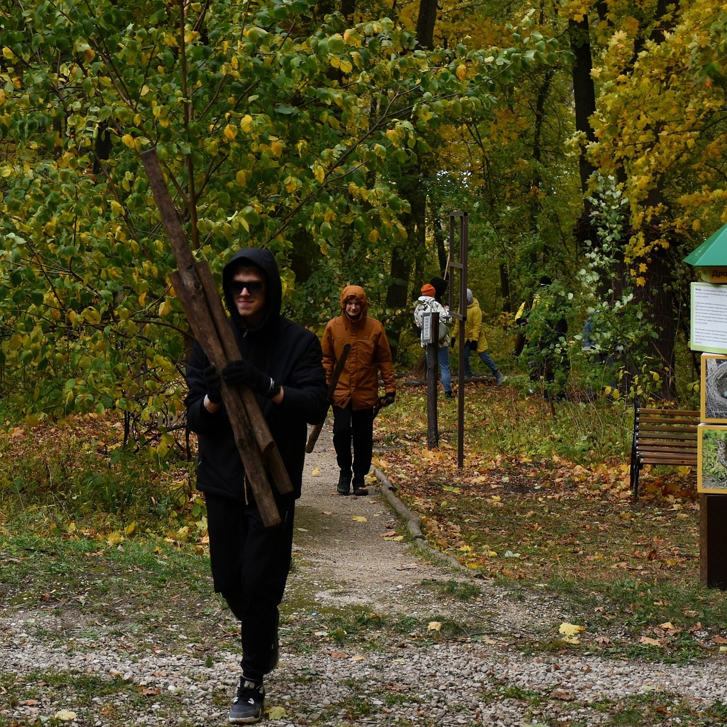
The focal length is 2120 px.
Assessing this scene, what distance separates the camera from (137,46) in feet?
48.1

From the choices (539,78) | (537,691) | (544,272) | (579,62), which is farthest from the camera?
(539,78)

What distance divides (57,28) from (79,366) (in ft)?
9.07

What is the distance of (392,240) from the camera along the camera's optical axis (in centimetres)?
2664

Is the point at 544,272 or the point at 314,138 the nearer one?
the point at 314,138

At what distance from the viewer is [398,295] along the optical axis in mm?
43500

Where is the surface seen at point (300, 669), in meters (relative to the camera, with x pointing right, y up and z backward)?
(-0.32, -1.53, -10.61)

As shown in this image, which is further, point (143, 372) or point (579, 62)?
point (579, 62)

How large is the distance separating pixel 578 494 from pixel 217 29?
917cm

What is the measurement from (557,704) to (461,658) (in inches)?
51.5

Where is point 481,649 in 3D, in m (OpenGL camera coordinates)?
(0.63, -1.53, -11.34)

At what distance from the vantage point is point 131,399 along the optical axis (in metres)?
17.1

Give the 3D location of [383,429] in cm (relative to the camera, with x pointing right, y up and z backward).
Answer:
(30, -99, -3186)

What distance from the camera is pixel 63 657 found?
10586mm

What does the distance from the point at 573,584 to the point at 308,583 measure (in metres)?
1.78

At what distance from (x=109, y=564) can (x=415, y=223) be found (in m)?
27.7

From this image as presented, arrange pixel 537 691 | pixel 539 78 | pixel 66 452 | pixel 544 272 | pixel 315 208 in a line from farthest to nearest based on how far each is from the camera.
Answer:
pixel 539 78 → pixel 544 272 → pixel 66 452 → pixel 315 208 → pixel 537 691

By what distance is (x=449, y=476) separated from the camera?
972 inches

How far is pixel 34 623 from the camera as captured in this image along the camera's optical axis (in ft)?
38.3

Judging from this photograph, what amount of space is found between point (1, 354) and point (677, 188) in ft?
73.7

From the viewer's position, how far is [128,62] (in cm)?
1474

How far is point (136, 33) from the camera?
14.7 meters
